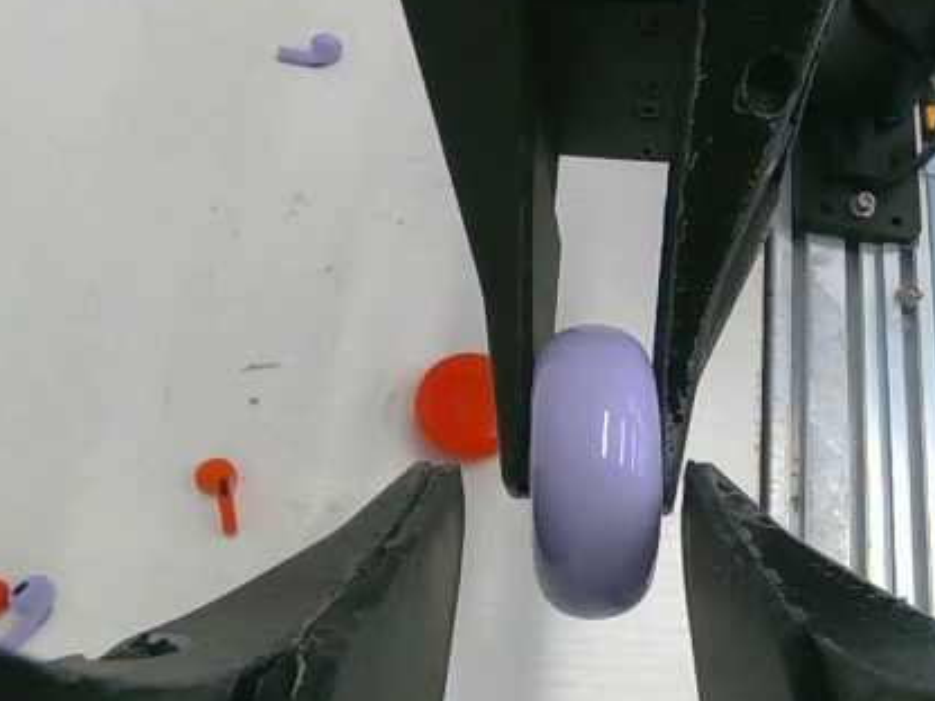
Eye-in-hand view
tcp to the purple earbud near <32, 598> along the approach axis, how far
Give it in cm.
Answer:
6.6 cm
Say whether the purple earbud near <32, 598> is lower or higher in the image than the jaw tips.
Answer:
lower
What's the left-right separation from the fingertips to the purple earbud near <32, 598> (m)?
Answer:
0.210 m to the left
